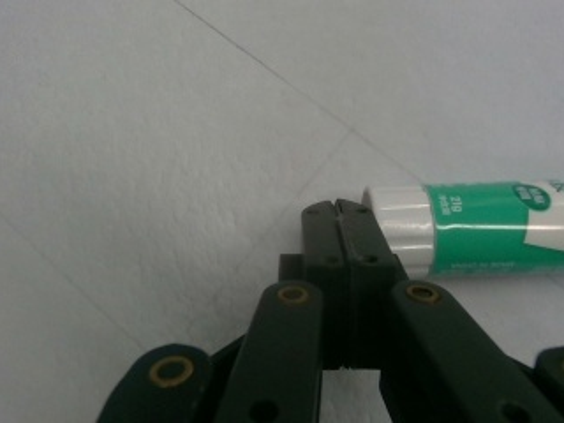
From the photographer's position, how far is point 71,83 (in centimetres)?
13.3

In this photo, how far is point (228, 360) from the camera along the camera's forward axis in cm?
6.5

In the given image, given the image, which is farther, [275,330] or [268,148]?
[268,148]

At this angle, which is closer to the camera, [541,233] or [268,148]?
[541,233]

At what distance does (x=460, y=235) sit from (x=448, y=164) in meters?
0.028

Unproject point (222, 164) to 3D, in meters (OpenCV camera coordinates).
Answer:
(-0.019, -0.015, 0.124)

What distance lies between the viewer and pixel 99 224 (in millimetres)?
124

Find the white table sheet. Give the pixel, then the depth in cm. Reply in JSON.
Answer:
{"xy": [101, 133], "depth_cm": 12.9}

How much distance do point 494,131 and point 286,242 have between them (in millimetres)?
76

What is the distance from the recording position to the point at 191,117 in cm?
12.8

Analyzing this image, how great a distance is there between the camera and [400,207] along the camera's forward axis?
0.311ft

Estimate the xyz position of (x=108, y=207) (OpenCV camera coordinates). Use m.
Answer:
(-0.055, -0.001, 0.125)

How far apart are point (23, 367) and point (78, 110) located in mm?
83

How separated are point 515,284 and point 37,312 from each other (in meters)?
0.145

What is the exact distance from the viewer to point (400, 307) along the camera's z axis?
0.065m

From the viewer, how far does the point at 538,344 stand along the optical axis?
10.8 centimetres

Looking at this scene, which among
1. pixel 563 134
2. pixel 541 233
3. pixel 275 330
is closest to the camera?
pixel 275 330

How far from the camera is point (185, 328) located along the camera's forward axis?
116 millimetres
